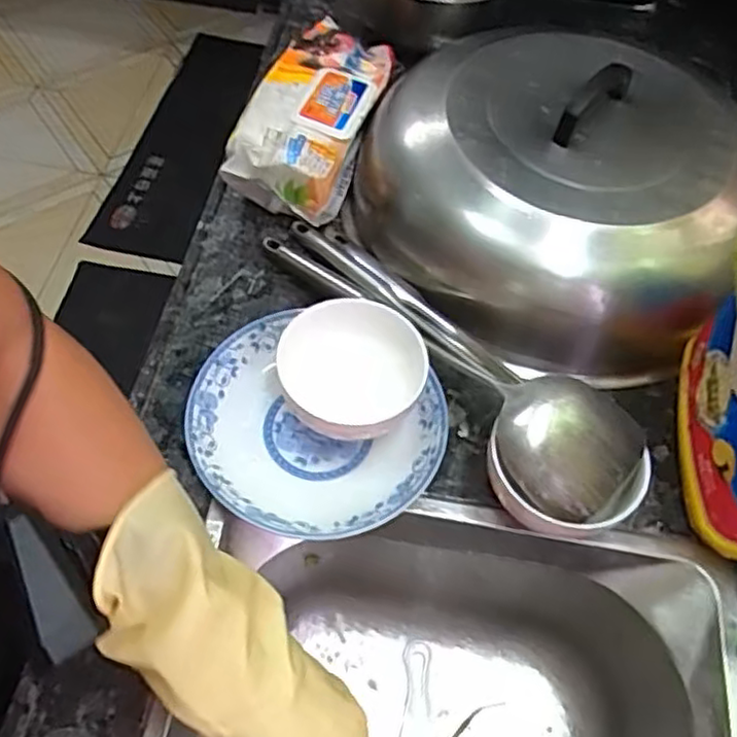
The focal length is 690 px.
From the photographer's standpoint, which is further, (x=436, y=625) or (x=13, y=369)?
(x=436, y=625)

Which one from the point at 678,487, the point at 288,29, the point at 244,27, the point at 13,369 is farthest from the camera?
the point at 244,27

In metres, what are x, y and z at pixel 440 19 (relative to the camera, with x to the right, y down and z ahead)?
(0.077, -0.375, 0.753)

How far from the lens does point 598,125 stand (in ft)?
2.03

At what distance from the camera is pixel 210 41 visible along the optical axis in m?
2.01

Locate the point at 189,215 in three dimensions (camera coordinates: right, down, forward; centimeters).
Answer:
(-44.5, -38.1, 172.9)

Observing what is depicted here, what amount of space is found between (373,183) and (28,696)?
0.49 meters

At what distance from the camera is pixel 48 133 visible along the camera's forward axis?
1.88 meters

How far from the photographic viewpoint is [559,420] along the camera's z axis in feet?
1.63

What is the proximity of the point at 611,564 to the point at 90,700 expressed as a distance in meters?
0.38

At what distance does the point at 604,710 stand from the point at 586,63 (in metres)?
0.59

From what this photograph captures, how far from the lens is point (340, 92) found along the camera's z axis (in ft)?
2.23

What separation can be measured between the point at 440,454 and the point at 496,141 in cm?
27.5

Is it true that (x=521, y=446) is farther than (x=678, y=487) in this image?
No

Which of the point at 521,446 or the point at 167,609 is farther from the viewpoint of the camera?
the point at 521,446

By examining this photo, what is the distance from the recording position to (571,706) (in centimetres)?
63.9

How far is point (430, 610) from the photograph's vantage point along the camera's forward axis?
25.68 inches

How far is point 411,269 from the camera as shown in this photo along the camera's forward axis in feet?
2.05

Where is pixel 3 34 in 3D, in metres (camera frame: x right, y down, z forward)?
(-1.094, -1.001, 2.077)

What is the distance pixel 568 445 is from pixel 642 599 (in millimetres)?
138

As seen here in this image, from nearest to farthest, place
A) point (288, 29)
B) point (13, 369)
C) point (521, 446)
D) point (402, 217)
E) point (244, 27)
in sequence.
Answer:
point (13, 369) < point (521, 446) < point (402, 217) < point (288, 29) < point (244, 27)

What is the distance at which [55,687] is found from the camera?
0.44m

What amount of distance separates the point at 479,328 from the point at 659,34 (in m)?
0.55
